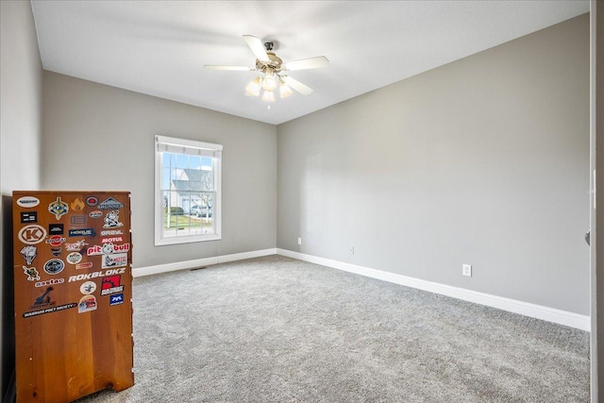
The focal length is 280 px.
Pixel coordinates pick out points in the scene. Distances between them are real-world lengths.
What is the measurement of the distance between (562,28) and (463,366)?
3.05 m

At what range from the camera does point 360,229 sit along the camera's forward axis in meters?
4.26

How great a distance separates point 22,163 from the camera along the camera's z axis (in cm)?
210

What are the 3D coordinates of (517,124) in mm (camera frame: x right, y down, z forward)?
(2171, -779, 2785)

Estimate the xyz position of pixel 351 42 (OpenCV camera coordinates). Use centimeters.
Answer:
(51, -162, 283)

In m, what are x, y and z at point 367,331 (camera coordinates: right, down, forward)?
(0.58, 1.14, 2.43)

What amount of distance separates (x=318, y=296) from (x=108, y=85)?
4031mm

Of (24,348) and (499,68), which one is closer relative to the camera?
(24,348)

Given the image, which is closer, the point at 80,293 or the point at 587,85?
the point at 80,293

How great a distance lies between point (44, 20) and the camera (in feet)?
8.16

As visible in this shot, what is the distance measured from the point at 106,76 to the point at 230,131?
6.50 feet

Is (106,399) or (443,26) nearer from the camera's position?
(106,399)

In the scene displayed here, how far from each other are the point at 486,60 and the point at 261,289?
368 centimetres

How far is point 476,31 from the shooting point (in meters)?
2.63

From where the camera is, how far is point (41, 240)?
1.48 m

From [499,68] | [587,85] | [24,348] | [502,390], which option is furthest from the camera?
[499,68]

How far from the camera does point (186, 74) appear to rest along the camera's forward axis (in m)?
3.52

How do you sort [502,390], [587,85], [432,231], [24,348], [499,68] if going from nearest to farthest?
[24,348] → [502,390] → [587,85] → [499,68] → [432,231]

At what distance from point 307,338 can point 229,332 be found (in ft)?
2.22

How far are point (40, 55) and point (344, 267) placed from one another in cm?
469

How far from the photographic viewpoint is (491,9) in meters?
2.34

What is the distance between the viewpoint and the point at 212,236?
4926mm

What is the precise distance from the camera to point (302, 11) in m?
2.39
